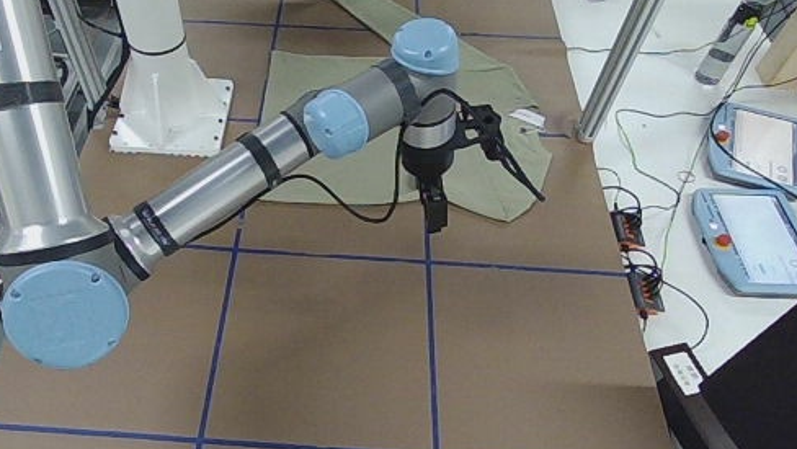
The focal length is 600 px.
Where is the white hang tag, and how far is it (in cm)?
(521, 115), 148.4 cm
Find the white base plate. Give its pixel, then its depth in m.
(169, 106), 1.381 m
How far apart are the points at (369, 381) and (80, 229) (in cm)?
63.3
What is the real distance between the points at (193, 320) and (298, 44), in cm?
89.6
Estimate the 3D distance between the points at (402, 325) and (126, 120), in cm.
83.5
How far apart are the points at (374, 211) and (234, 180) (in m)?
0.584
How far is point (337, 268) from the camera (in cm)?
122.6
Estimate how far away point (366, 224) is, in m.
1.294
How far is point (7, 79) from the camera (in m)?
0.560
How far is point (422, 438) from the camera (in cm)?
102.5
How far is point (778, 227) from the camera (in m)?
1.409
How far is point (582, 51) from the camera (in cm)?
182.0
